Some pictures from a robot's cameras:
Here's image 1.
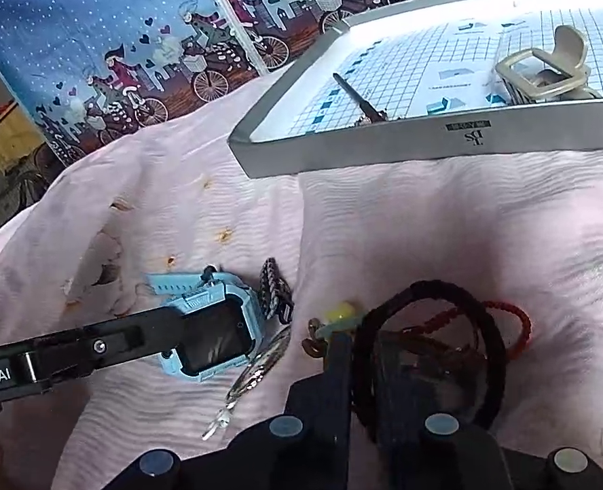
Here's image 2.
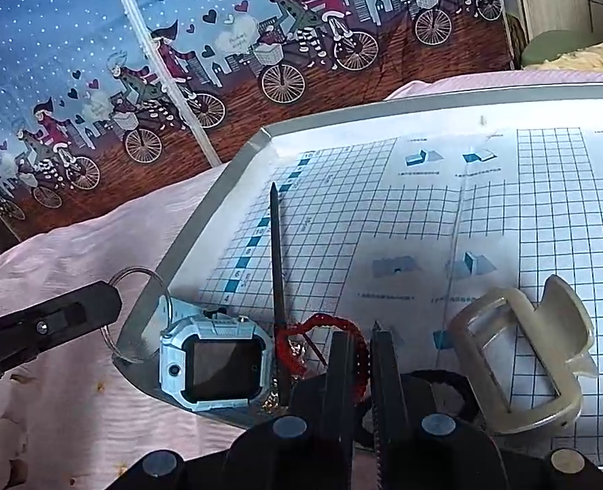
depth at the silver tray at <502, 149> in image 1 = 19.6 centimetres
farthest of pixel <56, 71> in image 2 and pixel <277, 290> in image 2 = pixel <56, 71> in image 2
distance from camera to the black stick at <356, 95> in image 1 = 31.6 centimetres
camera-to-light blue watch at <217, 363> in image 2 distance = 17.7 centimetres
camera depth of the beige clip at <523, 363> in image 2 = 13.5 centimetres
